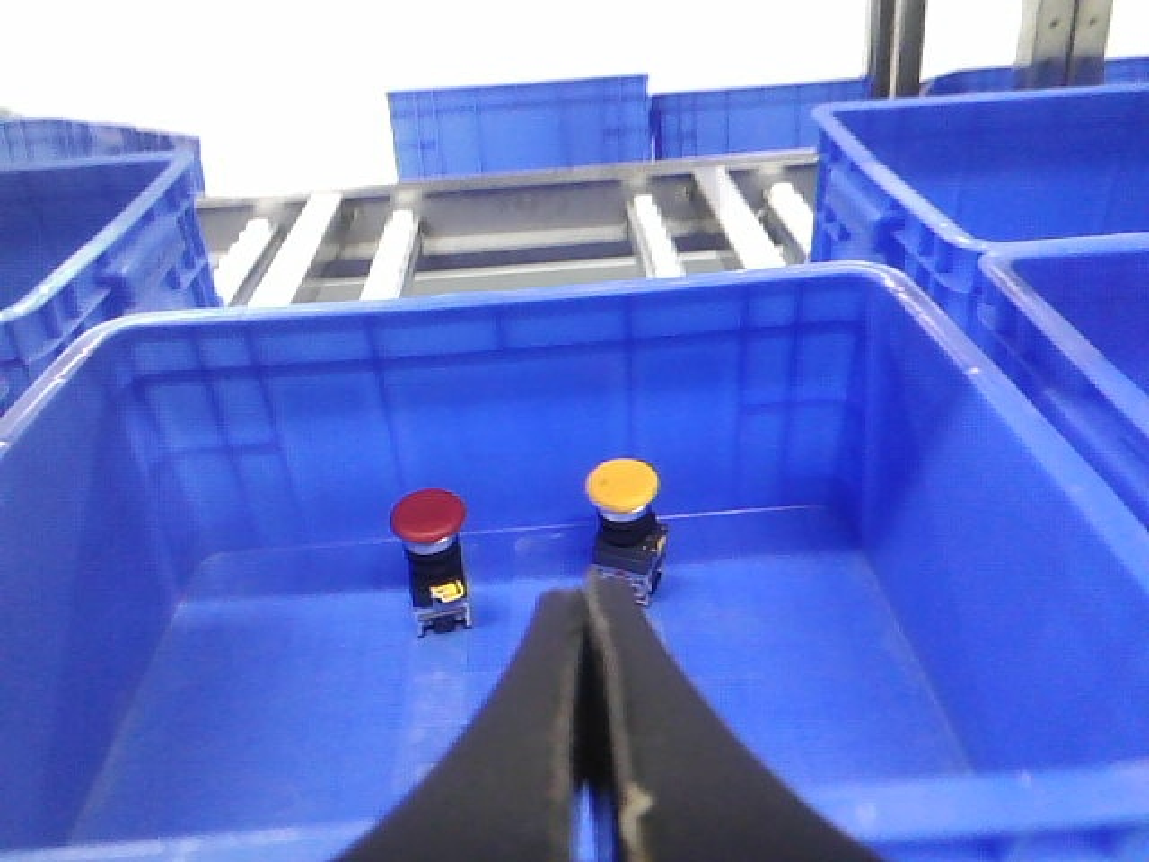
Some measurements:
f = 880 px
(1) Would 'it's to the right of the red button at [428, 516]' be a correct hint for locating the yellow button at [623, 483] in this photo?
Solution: Yes.
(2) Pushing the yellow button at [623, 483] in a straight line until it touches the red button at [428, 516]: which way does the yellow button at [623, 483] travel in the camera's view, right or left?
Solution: Left.
